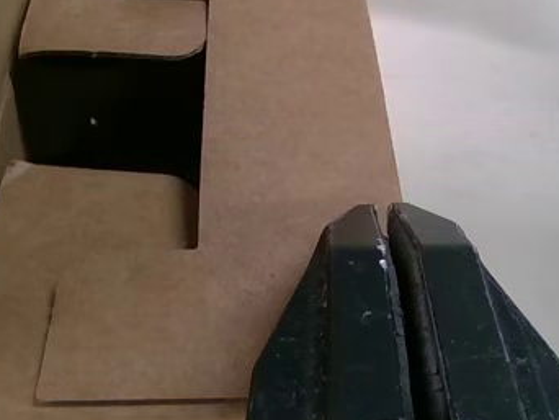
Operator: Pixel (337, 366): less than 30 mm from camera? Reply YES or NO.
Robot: NO
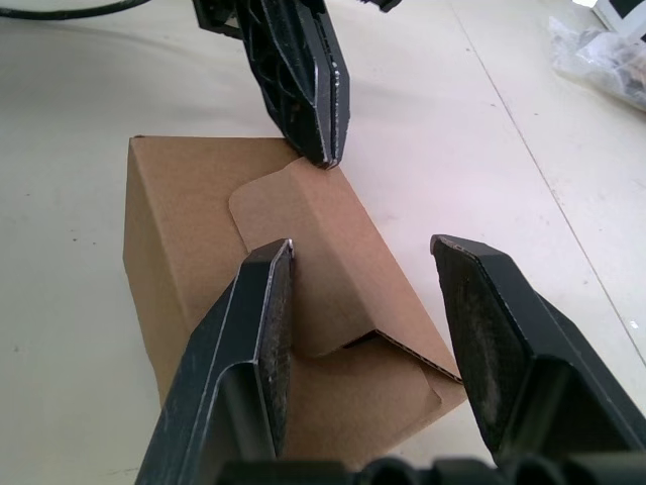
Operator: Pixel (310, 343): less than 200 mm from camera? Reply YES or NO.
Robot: YES
